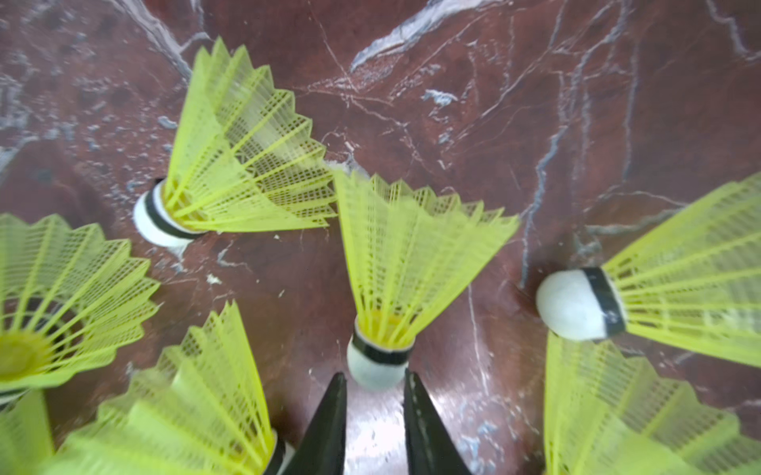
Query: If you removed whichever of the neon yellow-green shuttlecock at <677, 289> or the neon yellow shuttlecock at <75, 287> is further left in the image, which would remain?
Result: The neon yellow-green shuttlecock.
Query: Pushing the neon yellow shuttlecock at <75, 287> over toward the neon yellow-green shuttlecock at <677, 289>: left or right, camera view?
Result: Right.
